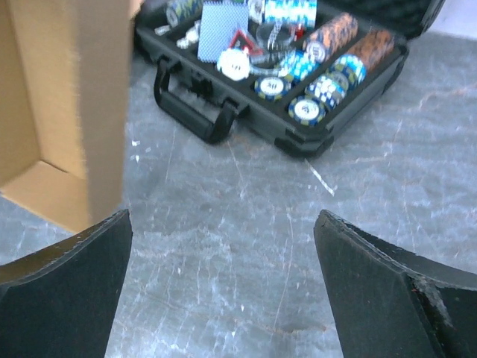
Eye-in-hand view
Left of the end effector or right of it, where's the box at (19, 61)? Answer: Left, that's it.
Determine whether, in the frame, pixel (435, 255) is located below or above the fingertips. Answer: In the frame, pixel (435, 255) is below the fingertips.
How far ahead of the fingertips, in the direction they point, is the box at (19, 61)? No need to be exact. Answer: 12 cm ahead.
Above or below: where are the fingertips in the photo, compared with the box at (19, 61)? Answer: In the photo, the fingertips are below the box at (19, 61).
